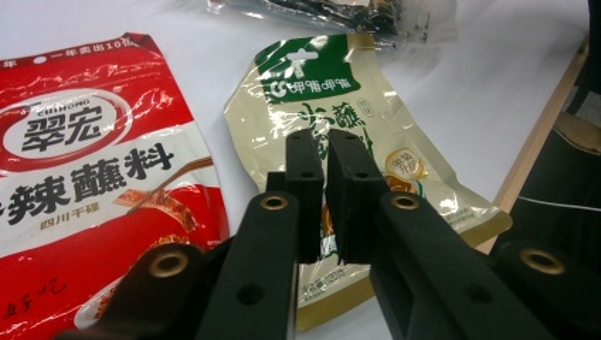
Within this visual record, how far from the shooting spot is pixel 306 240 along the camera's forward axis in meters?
0.09

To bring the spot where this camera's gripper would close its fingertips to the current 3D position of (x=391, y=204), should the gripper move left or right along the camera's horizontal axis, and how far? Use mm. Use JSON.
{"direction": "right", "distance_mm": 18}

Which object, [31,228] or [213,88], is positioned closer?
[31,228]

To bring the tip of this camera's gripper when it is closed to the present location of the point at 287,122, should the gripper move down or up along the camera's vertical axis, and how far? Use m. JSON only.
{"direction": "up", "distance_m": 0.026}

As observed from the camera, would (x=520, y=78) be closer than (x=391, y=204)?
No

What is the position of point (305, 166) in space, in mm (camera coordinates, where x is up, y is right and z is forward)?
(1, 1, 89)

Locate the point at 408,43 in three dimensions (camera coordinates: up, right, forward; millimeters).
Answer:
(106, 90, 256)

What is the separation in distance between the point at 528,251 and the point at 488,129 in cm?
20.1

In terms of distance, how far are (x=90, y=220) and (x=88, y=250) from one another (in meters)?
0.02

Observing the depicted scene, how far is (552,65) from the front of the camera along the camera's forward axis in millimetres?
284

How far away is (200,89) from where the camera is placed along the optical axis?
0.23 meters

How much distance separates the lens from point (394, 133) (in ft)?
0.69

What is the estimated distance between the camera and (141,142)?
19.2 centimetres

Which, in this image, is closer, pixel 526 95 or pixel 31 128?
pixel 31 128

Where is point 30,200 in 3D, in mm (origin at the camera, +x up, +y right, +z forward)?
(-16, -142, 160)

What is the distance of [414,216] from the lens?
7.1 centimetres

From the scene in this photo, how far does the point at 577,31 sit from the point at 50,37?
49.8 cm

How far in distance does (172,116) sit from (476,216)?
19.8 cm

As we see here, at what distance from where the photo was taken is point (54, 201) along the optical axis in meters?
0.16

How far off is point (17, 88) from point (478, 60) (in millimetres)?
362

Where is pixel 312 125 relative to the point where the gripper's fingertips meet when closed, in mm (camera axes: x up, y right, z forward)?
(24, 3, 89)

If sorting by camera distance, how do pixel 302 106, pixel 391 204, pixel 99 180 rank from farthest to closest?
pixel 302 106 → pixel 99 180 → pixel 391 204

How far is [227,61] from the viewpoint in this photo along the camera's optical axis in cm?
24.6

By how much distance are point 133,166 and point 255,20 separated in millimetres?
178

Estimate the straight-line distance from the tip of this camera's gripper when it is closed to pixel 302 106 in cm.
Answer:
10.5

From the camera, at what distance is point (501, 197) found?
7.92 inches

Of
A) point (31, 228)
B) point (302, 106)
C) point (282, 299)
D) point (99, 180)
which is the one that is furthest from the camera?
point (302, 106)
